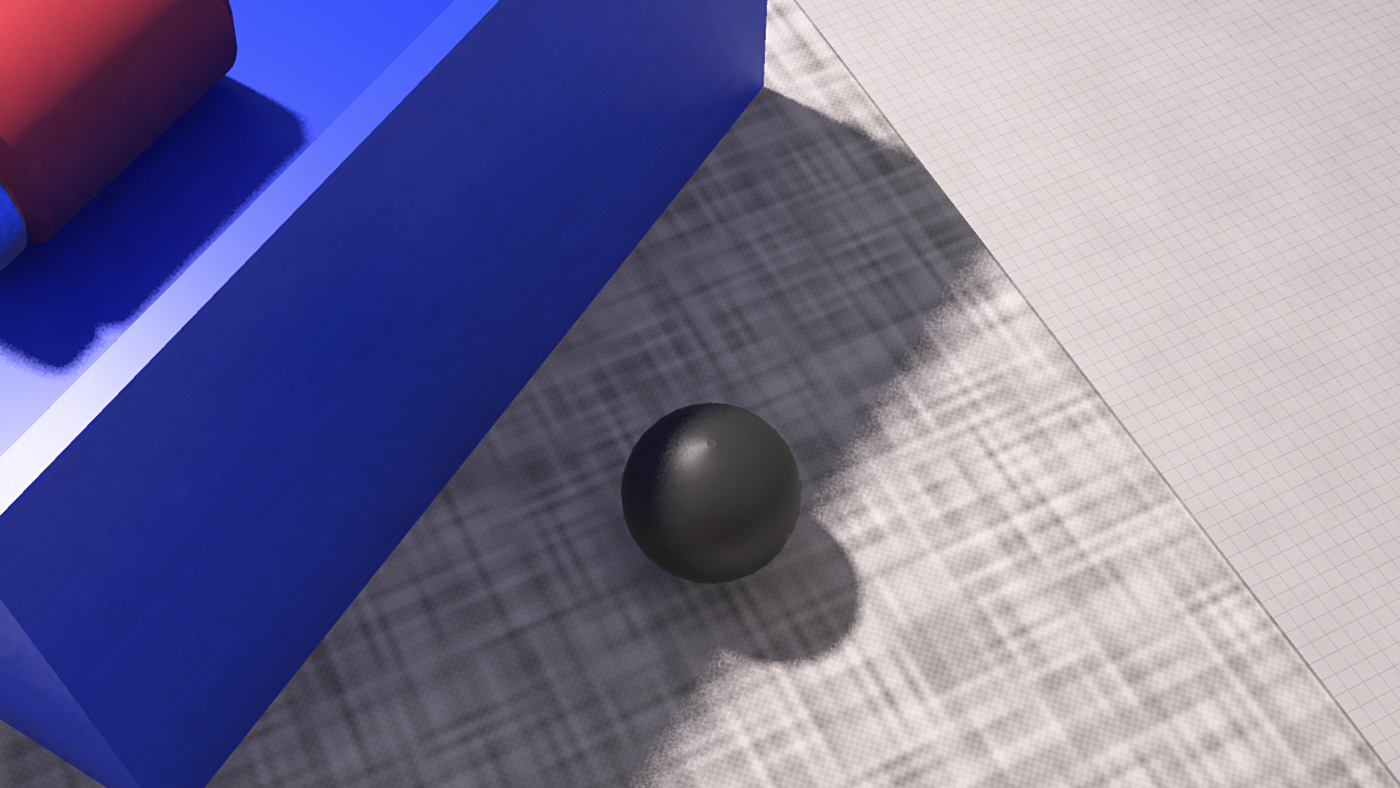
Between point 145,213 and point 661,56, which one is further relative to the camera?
point 145,213

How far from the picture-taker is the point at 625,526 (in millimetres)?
393

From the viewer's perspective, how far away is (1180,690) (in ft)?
1.209

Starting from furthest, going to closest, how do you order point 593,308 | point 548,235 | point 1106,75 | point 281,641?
point 1106,75 > point 593,308 > point 548,235 > point 281,641

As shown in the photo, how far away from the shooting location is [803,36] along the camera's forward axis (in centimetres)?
49.1

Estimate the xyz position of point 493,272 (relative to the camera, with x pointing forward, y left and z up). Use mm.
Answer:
(373, 47, 28)

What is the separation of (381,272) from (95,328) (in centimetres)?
13.3

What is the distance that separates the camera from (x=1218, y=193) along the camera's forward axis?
1.273 meters

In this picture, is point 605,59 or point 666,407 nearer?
point 605,59

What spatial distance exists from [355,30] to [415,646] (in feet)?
0.672

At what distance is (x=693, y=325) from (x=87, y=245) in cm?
16.5

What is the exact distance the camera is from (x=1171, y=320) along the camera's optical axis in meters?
1.201

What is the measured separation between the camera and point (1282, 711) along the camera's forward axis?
0.365 metres

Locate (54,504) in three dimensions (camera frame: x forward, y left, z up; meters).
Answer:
(0.267, 0.105, -0.018)

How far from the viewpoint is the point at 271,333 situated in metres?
0.302

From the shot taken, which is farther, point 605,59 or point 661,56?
point 661,56

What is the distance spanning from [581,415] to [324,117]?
0.128 m

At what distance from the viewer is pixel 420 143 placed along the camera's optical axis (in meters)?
0.320

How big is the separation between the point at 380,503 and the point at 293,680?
0.146 feet

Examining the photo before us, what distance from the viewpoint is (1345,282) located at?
4.007 ft

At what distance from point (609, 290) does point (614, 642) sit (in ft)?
0.340

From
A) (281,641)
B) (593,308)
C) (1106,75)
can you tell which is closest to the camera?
(281,641)

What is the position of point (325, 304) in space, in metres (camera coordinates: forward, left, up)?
(0.315, 0.072, 0.017)
